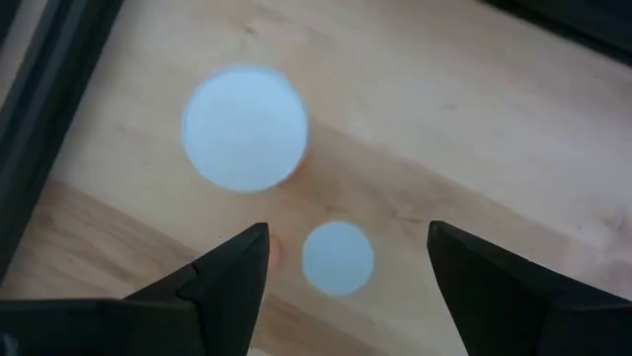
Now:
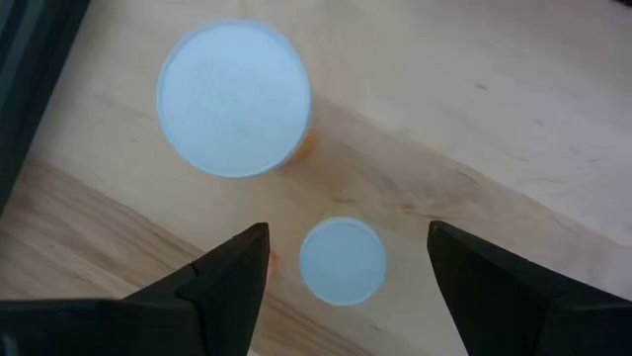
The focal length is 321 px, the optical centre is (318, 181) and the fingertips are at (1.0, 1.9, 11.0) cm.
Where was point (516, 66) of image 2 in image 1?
[477, 89]
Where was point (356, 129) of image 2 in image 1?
[344, 145]
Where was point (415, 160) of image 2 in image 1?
[395, 171]
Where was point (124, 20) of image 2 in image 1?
[138, 57]
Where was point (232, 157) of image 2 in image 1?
[246, 175]
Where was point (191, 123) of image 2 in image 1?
[211, 149]
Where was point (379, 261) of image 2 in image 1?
[368, 259]
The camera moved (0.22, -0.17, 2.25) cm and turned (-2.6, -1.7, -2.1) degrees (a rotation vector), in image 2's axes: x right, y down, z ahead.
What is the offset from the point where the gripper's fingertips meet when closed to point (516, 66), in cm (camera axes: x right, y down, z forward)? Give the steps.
In image 1: (477, 89)
Lens distortion: small
Corrected for the turn = (477, 89) rotated by (2.6, 1.7, 2.1) degrees = (495, 78)
Parallax in x = 495 - 516 = -21 px
Pixels from centre = 495 - 318 = 177 px
Depth = (focal length · move right - pixels from centre · move ahead) / parallax = (321 · 0.22 - 177 · 2.25) / (-21) = (70.62 - 398.25) / (-21) = -327.63 / (-21) = 15.6 cm
Right of the camera ≈ 9.8 cm
Down from the camera ≈ -5.6 cm
From the fingertips = (right, down, depth) - fingertips = (9.8, -5.6, 15.6) - (1.0, 1.9, 11.0) = (8.8, -7.5, 4.6) cm
Would closing now pinch that exact spot? no
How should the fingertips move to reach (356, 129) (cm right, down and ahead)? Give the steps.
In image 1: (344, 145)
Lens distortion: small
Corrected for the turn = (344, 145) rotated by (2.6, 1.7, 2.1) degrees = (355, 131)
Parallax in y = 131 - 129 = 2 px, too small to triangulate
Estimated depth ≈ 15.8 cm
Right of the camera = (x - centre x) · depth / focal length = (356 - 318) · 15.8 / 321 = 1.9 cm
Down from the camera = (y - centre y) · depth / focal length = (129 - 181) · 15.8 / 321 = -2.6 cm
From the fingertips = (right, down, depth) - fingertips = (1.9, -2.6, 15.8) - (1.0, 1.9, 11.0) = (0.9, -4.5, 4.8) cm
Would closing now pinch that exact spot? no
